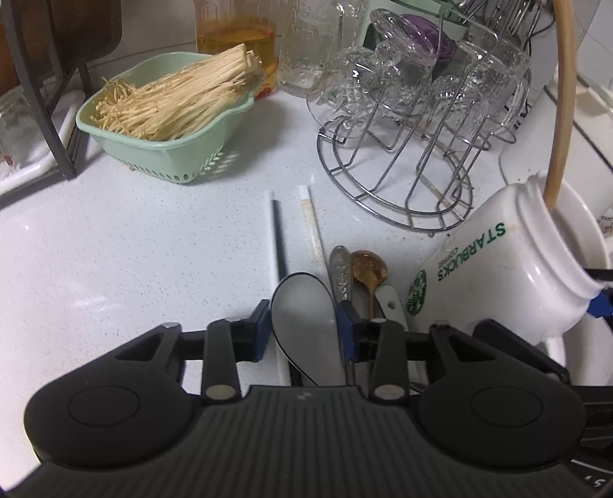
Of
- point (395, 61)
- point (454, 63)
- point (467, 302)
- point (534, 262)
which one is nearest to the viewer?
point (534, 262)

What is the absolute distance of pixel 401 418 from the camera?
5.0 centimetres

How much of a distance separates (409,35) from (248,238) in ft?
0.66

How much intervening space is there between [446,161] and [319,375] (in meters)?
0.26

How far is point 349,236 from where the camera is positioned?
0.21 metres

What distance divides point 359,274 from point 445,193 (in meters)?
0.13

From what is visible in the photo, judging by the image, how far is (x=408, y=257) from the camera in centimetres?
21.0

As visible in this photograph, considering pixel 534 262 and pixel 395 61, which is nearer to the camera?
pixel 534 262

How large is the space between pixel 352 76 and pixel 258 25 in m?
0.12

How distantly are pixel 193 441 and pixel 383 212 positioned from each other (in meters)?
0.21

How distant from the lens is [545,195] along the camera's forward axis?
0.09 meters

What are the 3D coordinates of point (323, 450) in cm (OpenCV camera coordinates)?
(0.3, 3.8, 4.3)

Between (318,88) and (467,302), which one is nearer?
(467,302)

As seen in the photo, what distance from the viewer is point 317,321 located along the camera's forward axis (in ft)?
0.54

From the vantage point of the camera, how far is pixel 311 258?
19.6 centimetres

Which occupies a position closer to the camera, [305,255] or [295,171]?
[305,255]

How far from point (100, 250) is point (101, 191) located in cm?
5.9

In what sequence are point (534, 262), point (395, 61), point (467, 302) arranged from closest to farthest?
1. point (534, 262)
2. point (467, 302)
3. point (395, 61)

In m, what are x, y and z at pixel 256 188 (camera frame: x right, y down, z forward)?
(-0.038, -0.043, 0.220)

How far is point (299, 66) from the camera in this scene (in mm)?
273

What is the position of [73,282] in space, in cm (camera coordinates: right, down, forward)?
(-16.2, 2.8, 15.3)

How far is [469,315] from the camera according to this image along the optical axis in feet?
0.40

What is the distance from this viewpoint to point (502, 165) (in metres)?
0.30
